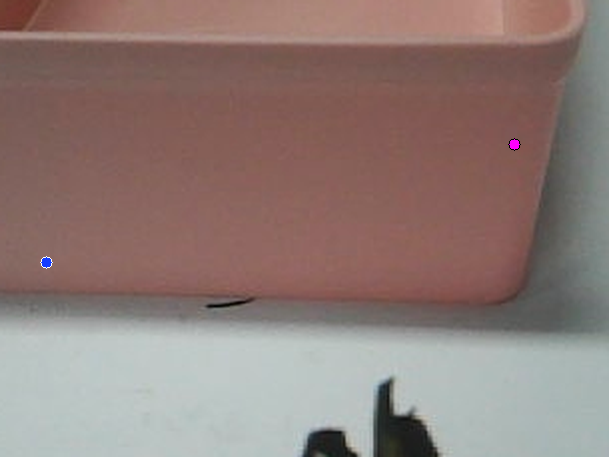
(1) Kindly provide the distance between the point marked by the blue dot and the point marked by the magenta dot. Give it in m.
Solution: 0.151 m
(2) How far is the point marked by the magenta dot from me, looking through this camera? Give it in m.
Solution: 0.260 m
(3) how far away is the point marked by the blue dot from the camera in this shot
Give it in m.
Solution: 0.315 m
